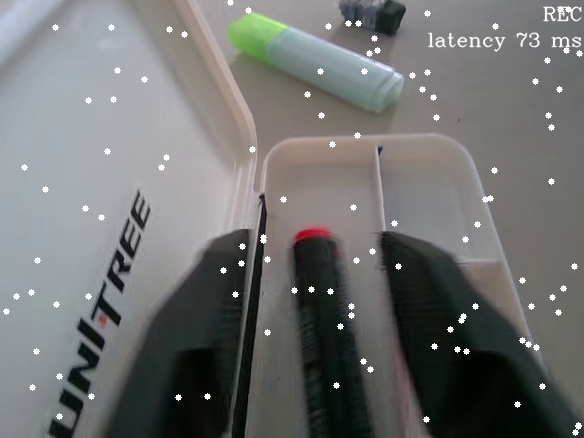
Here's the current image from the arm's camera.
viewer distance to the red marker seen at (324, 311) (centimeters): 11.0
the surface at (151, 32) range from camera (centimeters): 10.3
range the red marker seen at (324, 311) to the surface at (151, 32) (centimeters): 9.7
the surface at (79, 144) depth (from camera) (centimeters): 7.4
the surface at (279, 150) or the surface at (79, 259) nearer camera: surface at (79, 259)
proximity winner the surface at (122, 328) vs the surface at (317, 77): surface at (122, 328)
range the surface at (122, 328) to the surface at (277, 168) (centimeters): 9.4
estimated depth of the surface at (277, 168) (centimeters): 15.6
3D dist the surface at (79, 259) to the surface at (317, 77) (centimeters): 15.9
